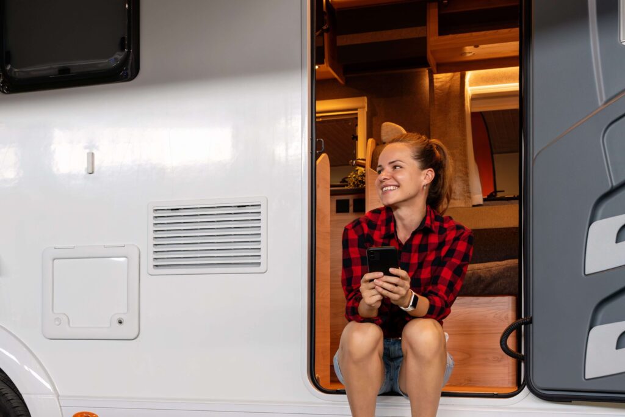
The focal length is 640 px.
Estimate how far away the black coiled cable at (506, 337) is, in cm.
199.7
